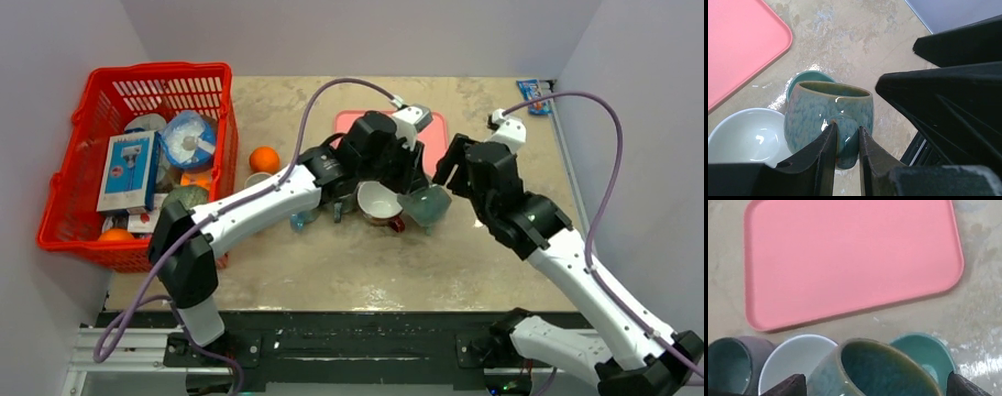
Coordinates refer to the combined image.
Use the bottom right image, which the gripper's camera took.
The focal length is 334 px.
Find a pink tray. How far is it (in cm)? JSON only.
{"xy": [856, 236], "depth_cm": 45.1}
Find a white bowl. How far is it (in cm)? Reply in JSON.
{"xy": [792, 357], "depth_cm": 37.6}
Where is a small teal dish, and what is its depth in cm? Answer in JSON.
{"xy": [935, 355], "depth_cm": 35.1}
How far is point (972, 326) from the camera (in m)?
0.384
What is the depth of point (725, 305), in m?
0.500
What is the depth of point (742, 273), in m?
0.503
